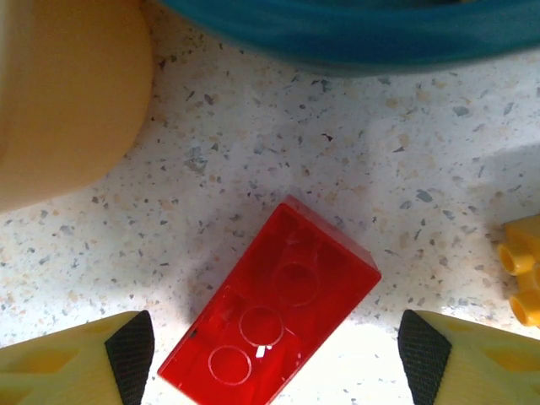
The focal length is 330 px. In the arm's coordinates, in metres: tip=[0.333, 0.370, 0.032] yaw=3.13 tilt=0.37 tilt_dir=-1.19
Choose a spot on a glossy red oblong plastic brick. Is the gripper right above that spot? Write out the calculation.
Glossy red oblong plastic brick: pixel (270, 333)
Spot straight below the gripper: (276, 328)
Offset right in the picture ≈ -0.001 m
Offset up in the picture ≈ 0.000 m
Picture right, in the arm's axes = (cos(yaw), sin(yaw)) = (cos(3.13), sin(3.13)) = (-1.000, 0.012)
Picture up, in the arm's axes = (-sin(yaw), cos(yaw)) = (-0.012, -1.000)
Move = offset right × picture right + offset up × picture up = -0.001 × (-1.000, 0.012) + 0.000 × (-0.012, -1.000) = (0.001, 0.000) m
Goal = tip + move = (0.333, 0.370) + (0.001, 0.000) = (0.334, 0.370) m
Length of the move = √(0.001² + 0.000²) = 0.001 m
Lined up (within 0.02 m)? 0.001 < 0.02, so yes
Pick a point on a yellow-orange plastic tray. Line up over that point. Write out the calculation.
Yellow-orange plastic tray: pixel (59, 93)
Spot straight below the gripper: (276, 328)
Offset right in the picture ≈ -0.031 m
Offset up in the picture ≈ 0.058 m
Picture right, in the arm's axes = (cos(yaw), sin(yaw)) = (cos(3.13), sin(3.13)) = (-1.000, 0.012)
Picture up, in the arm's axes = (-sin(yaw), cos(yaw)) = (-0.012, -1.000)
Move = offset right × picture right + offset up × picture up = -0.031 × (-1.000, 0.012) + 0.058 × (-0.012, -1.000) = (0.030, -0.058) m
Goal = tip + move = (0.333, 0.370) + (0.030, -0.058) = (0.363, 0.312) m
Length of the move = √(0.030² + (-0.058)²) = 0.065 m
Already lined up (within 0.02 m)? 0.065 ≥ 0.02, so no
